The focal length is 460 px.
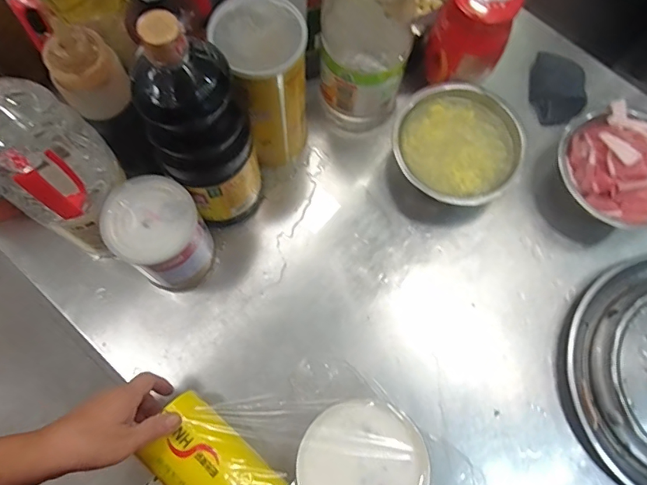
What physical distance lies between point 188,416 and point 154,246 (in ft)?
0.595

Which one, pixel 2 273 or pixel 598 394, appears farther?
pixel 2 273

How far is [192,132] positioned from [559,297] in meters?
0.490

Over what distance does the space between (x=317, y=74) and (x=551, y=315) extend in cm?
45.5

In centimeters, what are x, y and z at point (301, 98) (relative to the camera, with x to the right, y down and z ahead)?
(-2.9, -18.0, 59.0)

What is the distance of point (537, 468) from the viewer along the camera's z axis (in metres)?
0.544

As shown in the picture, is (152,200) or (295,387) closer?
(152,200)

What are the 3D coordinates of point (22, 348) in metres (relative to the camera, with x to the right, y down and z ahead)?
(-0.905, 0.320, 1.360)

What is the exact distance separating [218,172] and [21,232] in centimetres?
32.2

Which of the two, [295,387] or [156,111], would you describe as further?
[295,387]

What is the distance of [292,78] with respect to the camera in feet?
1.687

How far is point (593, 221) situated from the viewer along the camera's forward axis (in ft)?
2.116

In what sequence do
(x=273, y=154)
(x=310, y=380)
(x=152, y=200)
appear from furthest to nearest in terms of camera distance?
(x=273, y=154) → (x=310, y=380) → (x=152, y=200)

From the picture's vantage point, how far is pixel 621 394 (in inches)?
21.76

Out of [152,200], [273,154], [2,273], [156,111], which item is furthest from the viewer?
[2,273]

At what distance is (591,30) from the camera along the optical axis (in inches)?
52.91

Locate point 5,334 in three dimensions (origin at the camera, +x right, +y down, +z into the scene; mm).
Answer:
(-940, 274, 1339)

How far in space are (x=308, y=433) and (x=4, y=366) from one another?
1.291 meters

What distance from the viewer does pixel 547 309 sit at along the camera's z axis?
59.6cm

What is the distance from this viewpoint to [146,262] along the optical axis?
0.487 m

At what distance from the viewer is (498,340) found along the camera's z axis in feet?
1.925

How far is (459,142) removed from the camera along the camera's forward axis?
62.9 cm

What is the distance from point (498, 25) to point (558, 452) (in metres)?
0.520
